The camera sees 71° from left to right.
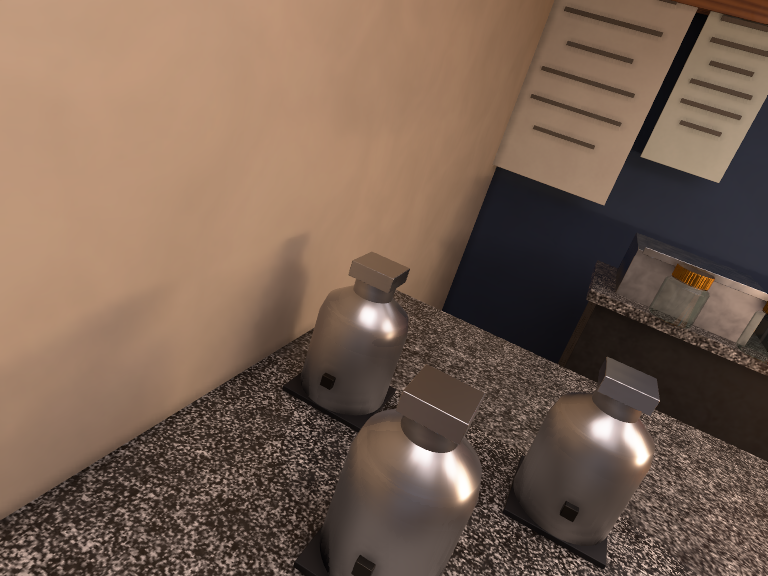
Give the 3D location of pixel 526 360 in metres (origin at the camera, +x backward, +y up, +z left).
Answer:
(-1.939, -0.264, -0.518)

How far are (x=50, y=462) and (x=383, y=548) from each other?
0.57m

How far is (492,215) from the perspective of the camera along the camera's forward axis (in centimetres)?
338.1

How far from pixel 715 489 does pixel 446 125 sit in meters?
1.49

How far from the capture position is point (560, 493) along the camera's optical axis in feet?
3.69

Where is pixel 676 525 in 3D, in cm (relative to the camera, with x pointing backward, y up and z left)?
(-133.4, -59.4, -73.2)

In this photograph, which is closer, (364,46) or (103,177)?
(103,177)

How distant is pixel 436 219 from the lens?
2.51 metres

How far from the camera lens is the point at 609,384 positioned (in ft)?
3.55

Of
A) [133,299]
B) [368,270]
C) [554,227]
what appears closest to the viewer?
[133,299]

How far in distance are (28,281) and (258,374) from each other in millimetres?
730

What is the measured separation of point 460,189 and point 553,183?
68.4 cm

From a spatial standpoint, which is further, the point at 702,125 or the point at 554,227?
the point at 554,227

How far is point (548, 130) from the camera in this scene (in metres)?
2.97

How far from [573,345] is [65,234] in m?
2.21

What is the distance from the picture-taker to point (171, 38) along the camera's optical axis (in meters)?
0.75

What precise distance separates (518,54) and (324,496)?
2315mm

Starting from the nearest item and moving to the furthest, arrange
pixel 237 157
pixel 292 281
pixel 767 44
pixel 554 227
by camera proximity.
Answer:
1. pixel 237 157
2. pixel 292 281
3. pixel 767 44
4. pixel 554 227

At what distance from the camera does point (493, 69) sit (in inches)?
91.07

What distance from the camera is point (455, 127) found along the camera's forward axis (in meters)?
2.17

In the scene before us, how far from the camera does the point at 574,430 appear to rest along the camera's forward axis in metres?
1.10

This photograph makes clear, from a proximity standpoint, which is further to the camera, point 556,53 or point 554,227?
point 554,227

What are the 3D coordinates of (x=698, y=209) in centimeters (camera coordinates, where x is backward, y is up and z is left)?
(-292.3, 43.0, -172.4)
